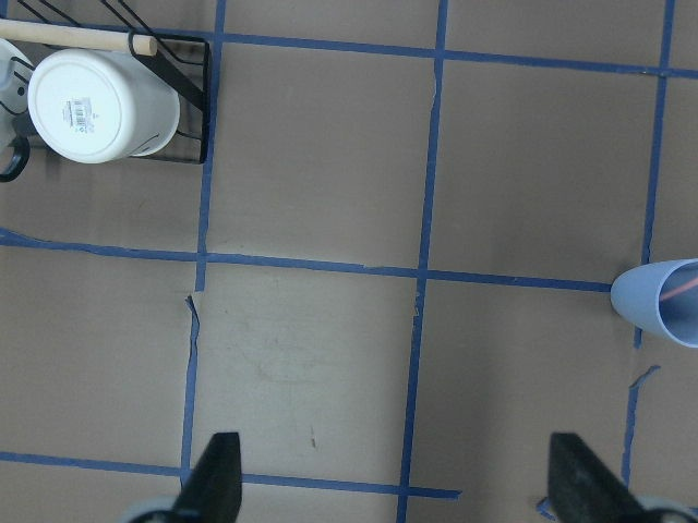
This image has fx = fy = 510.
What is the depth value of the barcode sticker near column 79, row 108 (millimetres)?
394
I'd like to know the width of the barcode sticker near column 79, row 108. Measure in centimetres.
2.3
